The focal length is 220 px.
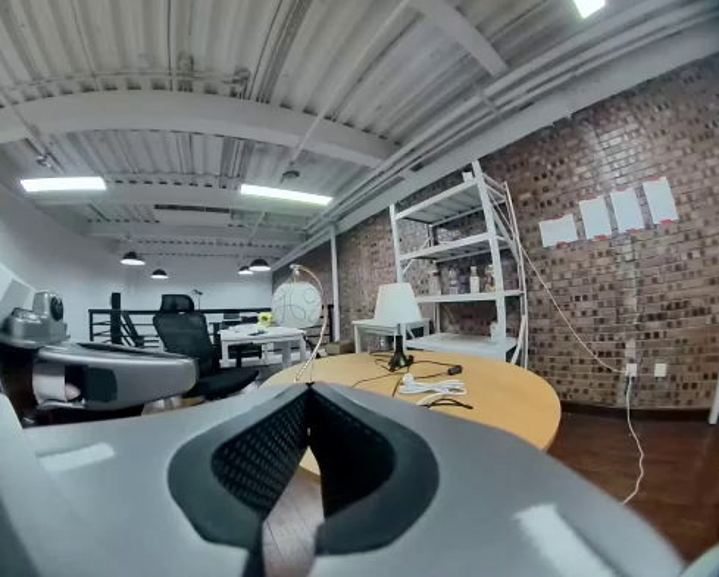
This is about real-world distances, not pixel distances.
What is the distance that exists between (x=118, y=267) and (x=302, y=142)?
4.639m

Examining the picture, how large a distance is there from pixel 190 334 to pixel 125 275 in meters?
3.814

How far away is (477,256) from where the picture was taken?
6.380 feet

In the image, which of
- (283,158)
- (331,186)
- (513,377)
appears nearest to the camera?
(513,377)

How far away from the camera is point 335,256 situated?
3739mm

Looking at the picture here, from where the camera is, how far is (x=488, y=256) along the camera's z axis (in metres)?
1.856

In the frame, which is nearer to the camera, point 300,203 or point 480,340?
point 480,340

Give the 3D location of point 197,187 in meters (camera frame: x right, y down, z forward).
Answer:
(-2.151, -1.377, 2.327)

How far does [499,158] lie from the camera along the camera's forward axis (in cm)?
165.4

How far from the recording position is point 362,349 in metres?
3.141

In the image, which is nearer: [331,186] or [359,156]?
[359,156]

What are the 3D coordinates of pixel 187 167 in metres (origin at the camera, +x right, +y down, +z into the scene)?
(-2.029, -1.481, 1.951)

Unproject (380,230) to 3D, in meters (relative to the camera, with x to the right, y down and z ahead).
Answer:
(0.288, -0.776, 2.939)

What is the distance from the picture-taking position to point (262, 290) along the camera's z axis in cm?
463.4

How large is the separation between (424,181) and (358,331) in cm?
186.2

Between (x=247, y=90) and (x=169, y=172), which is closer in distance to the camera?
(x=247, y=90)

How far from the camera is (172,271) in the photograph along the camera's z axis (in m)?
3.551

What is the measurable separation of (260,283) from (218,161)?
3016mm

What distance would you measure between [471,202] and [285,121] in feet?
5.632

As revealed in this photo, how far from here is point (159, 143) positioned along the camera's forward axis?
4.727 ft

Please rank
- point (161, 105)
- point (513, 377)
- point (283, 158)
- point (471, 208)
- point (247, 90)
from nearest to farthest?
1. point (513, 377)
2. point (161, 105)
3. point (247, 90)
4. point (471, 208)
5. point (283, 158)

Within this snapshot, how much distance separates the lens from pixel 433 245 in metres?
2.300

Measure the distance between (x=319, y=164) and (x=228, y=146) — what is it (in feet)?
3.639
